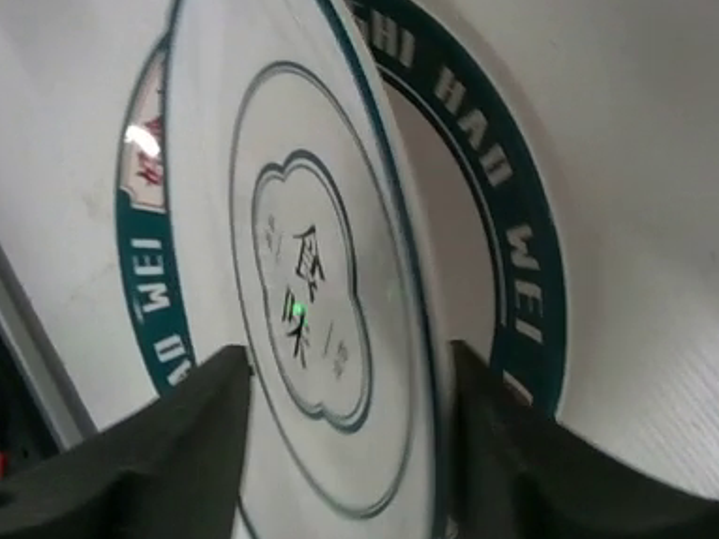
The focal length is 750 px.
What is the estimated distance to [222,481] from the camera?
0.12m

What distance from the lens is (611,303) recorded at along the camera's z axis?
0.565 feet

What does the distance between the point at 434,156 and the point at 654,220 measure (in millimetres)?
57

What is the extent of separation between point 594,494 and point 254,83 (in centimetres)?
14.5

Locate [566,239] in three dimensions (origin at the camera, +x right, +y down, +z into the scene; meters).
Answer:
(0.049, -0.007, 0.176)

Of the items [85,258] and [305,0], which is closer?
[305,0]

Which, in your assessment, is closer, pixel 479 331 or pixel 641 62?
pixel 641 62

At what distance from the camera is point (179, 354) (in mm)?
274

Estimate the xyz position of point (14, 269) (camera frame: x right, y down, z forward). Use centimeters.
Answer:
(-17.7, 0.0, 38.2)

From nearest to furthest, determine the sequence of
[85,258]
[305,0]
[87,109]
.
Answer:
[305,0], [87,109], [85,258]

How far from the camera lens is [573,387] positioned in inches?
7.20

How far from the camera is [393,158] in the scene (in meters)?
0.13

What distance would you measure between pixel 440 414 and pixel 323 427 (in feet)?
0.24

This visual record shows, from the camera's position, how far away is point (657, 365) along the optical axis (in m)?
0.17

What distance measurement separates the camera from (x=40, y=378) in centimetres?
38.0

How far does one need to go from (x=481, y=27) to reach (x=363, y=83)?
55 millimetres

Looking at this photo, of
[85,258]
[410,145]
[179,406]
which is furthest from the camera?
[85,258]

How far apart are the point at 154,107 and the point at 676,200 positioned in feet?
0.55

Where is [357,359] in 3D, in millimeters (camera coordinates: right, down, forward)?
(0, 21, 175)

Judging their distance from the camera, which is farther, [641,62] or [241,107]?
[241,107]

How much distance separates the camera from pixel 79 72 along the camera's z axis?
304mm

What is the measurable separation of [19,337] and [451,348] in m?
0.32

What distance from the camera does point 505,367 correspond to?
184 mm
